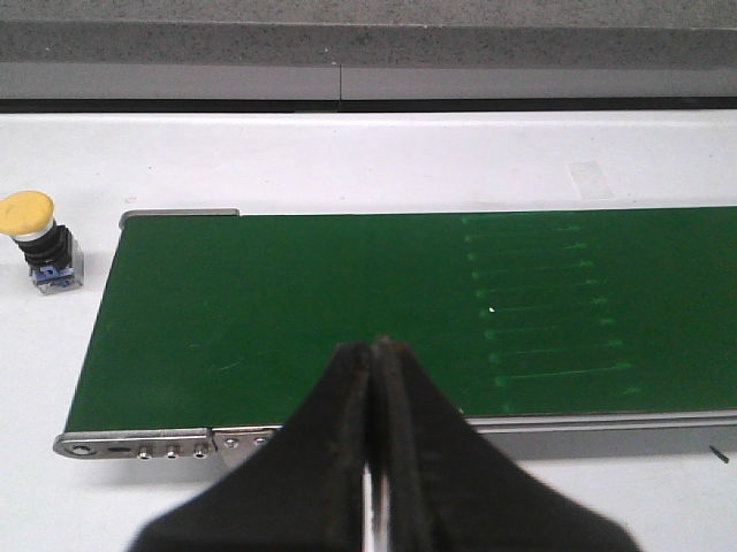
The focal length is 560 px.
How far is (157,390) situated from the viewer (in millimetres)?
308

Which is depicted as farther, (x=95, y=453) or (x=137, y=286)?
(x=137, y=286)

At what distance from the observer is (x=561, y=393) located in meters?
0.313

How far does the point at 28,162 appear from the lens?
506 mm

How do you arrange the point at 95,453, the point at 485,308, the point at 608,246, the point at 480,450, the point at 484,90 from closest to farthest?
the point at 480,450
the point at 95,453
the point at 485,308
the point at 608,246
the point at 484,90

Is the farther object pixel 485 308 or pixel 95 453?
pixel 485 308

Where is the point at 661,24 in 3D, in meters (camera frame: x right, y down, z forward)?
(0.258, -0.200, 0.504)

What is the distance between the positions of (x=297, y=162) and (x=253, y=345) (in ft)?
0.774

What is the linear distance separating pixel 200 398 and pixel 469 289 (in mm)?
171

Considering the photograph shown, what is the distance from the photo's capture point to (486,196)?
1.649 feet

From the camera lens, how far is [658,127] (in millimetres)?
569

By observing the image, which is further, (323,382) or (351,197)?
(351,197)

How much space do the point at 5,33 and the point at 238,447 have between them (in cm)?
41.6

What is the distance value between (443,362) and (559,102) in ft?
1.202

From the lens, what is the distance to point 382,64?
523mm

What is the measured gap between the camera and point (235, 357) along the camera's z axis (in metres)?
0.322

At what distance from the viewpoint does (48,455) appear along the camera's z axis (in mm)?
352

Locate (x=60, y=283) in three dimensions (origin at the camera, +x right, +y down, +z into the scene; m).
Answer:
(-0.228, 0.024, 0.420)

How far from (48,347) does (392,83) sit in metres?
0.370

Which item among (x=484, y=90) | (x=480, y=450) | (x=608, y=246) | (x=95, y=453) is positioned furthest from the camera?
(x=484, y=90)

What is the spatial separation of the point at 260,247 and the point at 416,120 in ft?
0.853

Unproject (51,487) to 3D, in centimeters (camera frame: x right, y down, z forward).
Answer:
(-19.1, 14.2, 34.1)

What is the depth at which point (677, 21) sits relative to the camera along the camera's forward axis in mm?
509
